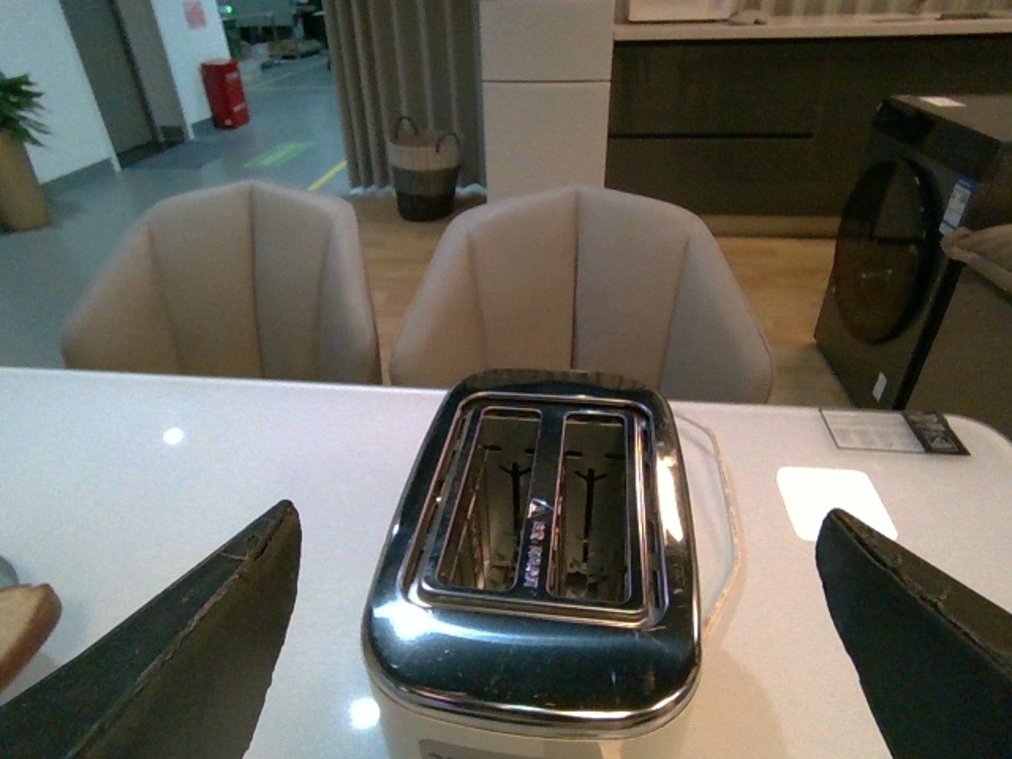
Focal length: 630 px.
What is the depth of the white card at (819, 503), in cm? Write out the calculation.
Real span ≈ 9.6 cm
Endpoints: (784, 505), (880, 501)
Span in pixels = √((880 − 784)² + (505 − 501)²) = 96 px
Depth = focal length × real span / span in pixels = 630 × 9.6 / 96 = 63.0 cm
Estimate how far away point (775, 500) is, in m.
0.601
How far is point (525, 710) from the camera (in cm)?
24.5
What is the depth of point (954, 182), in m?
1.542
